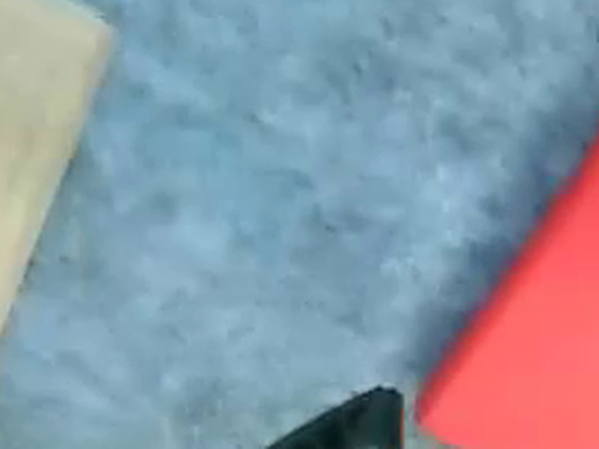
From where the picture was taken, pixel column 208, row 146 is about 130 millimetres away.
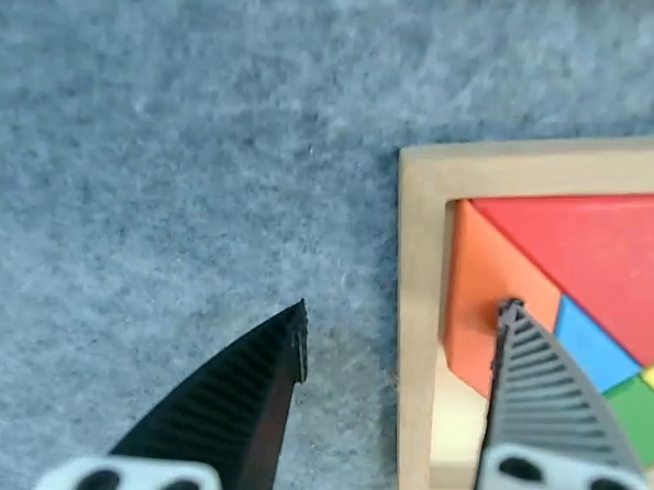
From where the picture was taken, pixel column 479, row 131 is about 100 millimetres away.
